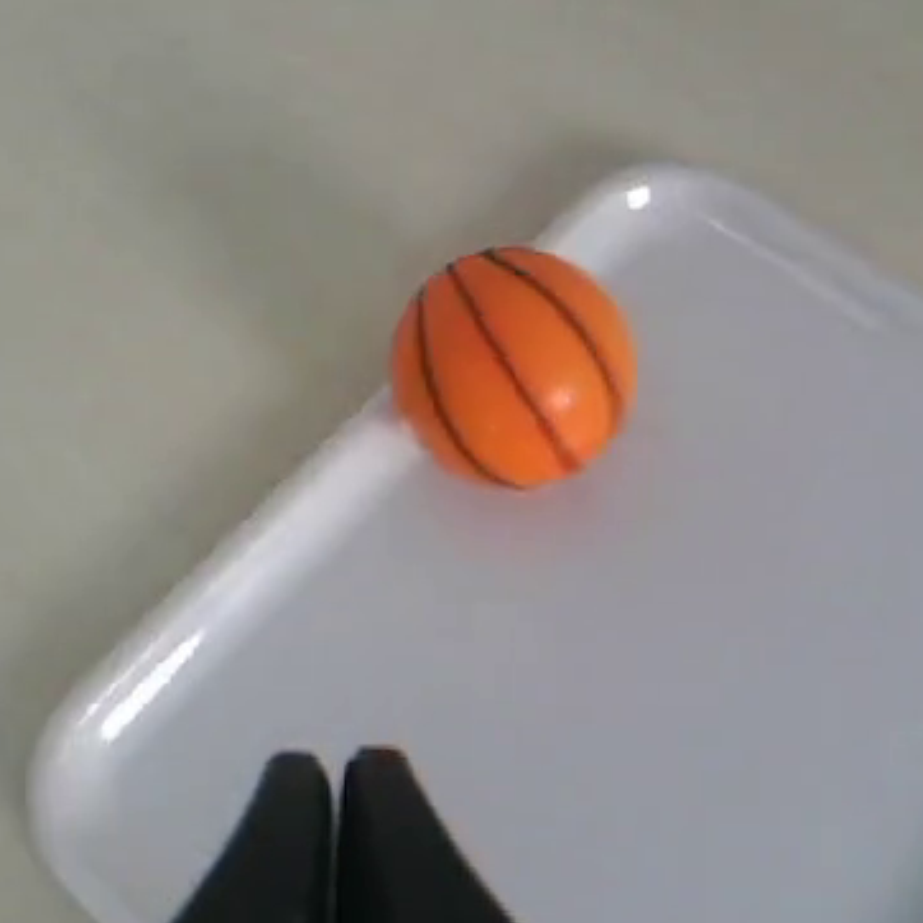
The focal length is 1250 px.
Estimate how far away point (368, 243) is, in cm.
36.4
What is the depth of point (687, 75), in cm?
38.5
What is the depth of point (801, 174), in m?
0.37
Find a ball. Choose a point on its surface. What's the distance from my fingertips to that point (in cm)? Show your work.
Where the fingertips would meet: at (342, 842), depth ≈ 12.0 cm
Ball: at (516, 368), depth ≈ 28.1 cm
Forward = object depth − fingertip depth = 28.1 − 12.0 = 16.1 cm
Right of the fingertips ≈ 3.8 cm
Down from the fingertips ≈ -6.3 cm
Total distance = √(forward² + right² + down²) = √(16.1² + 3.8² + (-6.3)²) = 17.7 cm
